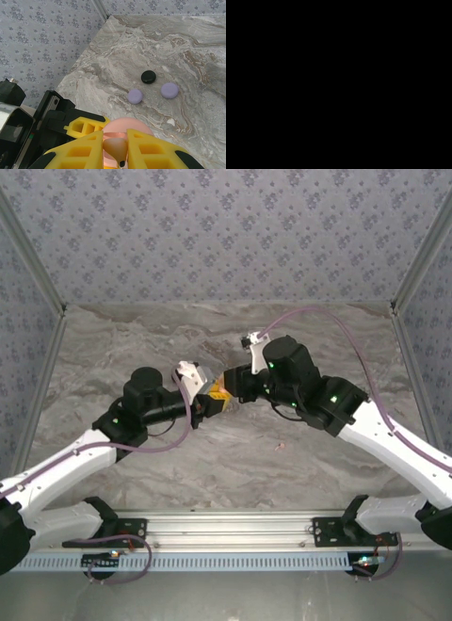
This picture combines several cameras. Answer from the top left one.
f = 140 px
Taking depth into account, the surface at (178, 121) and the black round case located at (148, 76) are 162 mm apart.
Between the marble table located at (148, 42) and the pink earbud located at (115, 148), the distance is 534 mm.
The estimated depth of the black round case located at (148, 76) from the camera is 453 mm.
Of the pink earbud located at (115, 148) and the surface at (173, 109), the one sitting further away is the surface at (173, 109).
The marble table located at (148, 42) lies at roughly 555 mm from the camera.
